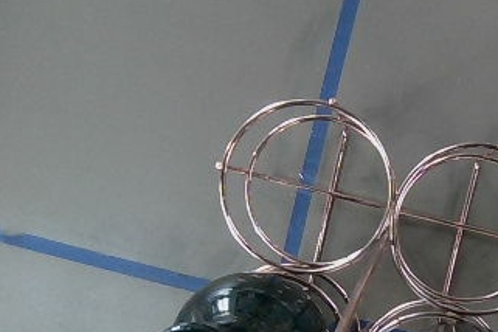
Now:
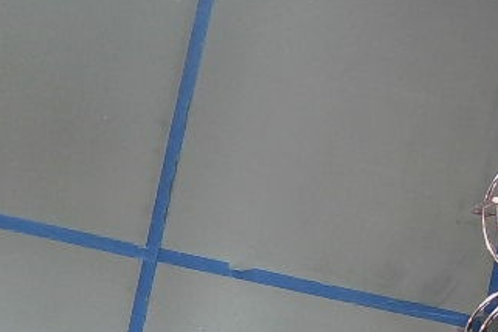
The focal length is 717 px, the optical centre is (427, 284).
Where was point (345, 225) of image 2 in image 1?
[123, 190]
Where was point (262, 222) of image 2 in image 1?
[34, 184]
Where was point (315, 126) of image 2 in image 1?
[91, 79]
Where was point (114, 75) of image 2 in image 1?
out of view
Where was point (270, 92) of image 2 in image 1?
[42, 40]
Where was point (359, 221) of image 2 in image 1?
[138, 185]
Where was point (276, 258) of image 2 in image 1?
[49, 223]
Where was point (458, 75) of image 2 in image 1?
[249, 26]
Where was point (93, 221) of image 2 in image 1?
out of view
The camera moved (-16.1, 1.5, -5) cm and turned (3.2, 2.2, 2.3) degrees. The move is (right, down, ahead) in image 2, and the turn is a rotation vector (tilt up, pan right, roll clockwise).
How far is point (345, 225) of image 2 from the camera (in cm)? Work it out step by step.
Same point in image 1: (123, 190)
Lens distortion: small
Corrected for the turn = (123, 190) rotated by (-3.2, -2.2, -2.3) degrees = (89, 242)
Shift in x = 89 - 345 = -256 px
Pixels from centre = 89 - 427 = -338 px
Depth = (focal length * move right - pixels from centre * move ahead) / shift = (717 * (-16.1) - (-338) * (-5)) / (-256) = (-11543.7 - 1690) / (-256) = -13233.7 / (-256) = 51.7 cm
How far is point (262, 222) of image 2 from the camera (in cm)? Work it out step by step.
Same point in image 1: (34, 184)
Lens distortion: small
Corrected for the turn = (34, 184) rotated by (-3.2, -2.2, -2.3) degrees = (-3, 239)
Shift in x = -3 - 262 = -265 px
Pixels from centre = -3 - 427 = -430 px
Depth = (focal length * move right - pixels from centre * move ahead) / shift = (717 * (-16.1) - (-430) * (-5)) / (-265) = (-11543.7 - 2150) / (-265) = -13693.7 / (-265) = 51.7 cm
